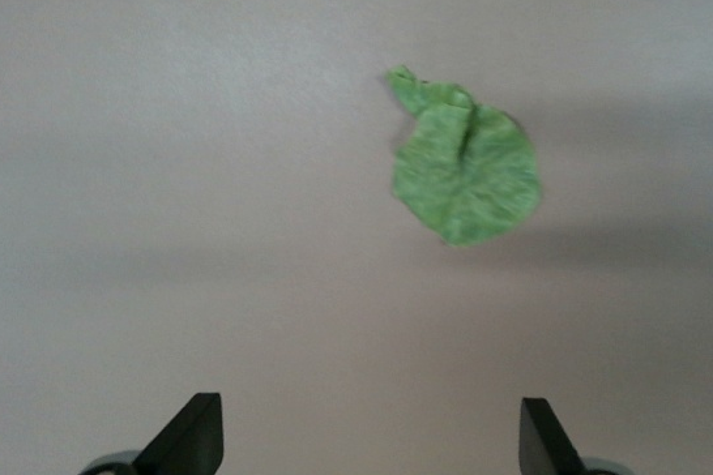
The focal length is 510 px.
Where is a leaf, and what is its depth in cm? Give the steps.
Pixel: (465, 170)
Endpoints: (461, 88), (470, 244)
Apparent span = sqrt((470 - 461)^2 + (244 - 88)^2) = 156 px
True span ≈ 12.1 cm
Distance from the camera = focal length * true span / apparent span = 510 * 12.1 / 156 = 39.6 cm
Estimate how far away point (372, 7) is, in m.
0.367
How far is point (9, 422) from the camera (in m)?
0.487
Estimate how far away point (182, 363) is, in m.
0.455
